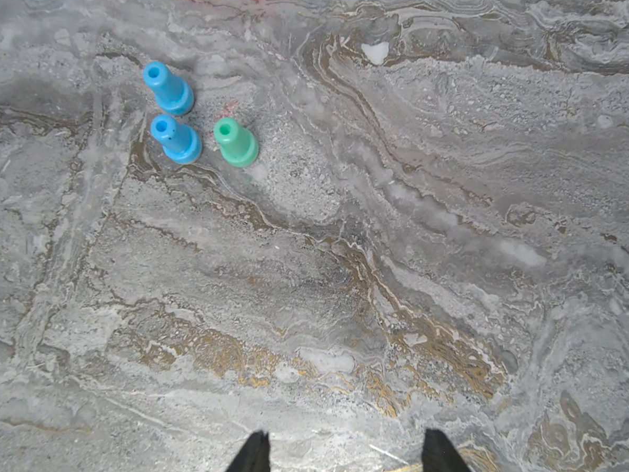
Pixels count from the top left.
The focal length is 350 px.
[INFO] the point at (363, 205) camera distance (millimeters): 259
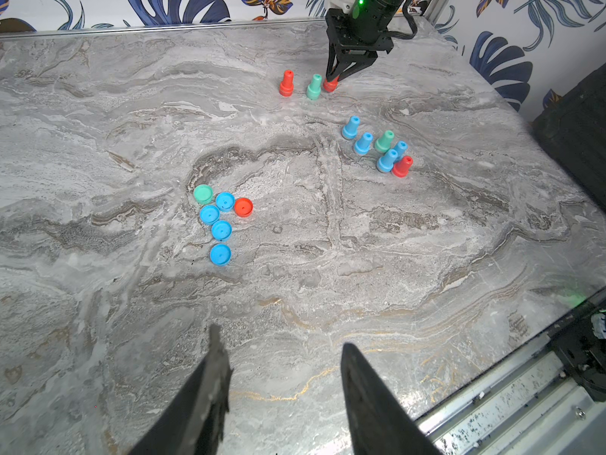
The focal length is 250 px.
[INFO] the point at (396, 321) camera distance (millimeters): 340
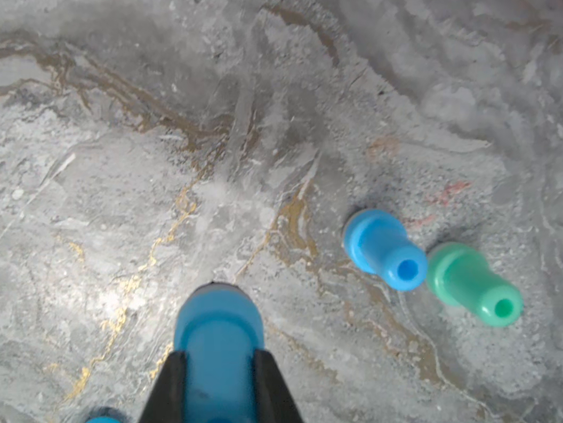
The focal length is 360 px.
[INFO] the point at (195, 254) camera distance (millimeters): 166
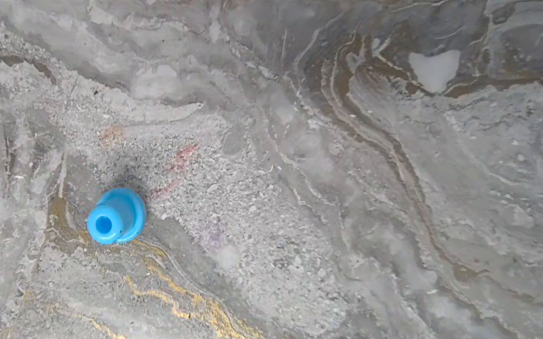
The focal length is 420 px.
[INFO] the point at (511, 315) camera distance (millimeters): 228
